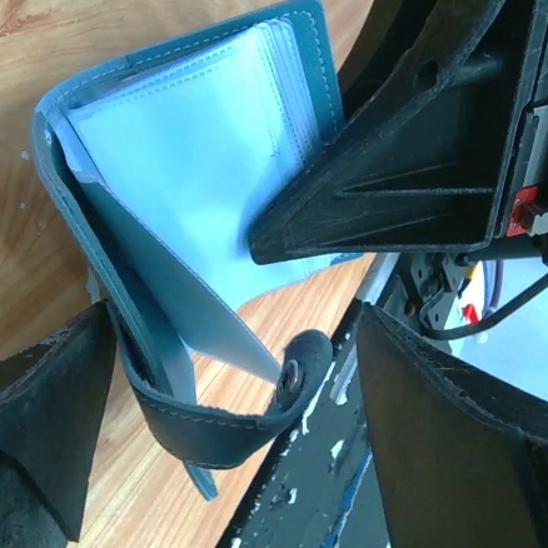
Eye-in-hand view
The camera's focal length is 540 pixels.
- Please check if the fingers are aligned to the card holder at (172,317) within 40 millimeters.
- Yes.
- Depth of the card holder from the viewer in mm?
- 156 millimeters.
